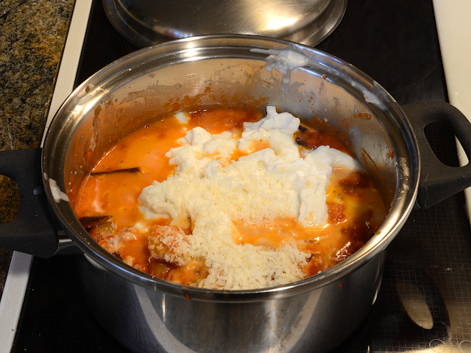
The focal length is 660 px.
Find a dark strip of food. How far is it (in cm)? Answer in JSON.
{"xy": [118, 171], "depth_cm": 50.2}
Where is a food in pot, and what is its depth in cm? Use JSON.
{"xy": [229, 199], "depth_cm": 47.0}
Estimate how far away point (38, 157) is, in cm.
41.3
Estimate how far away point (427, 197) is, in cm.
41.2
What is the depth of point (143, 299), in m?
0.384
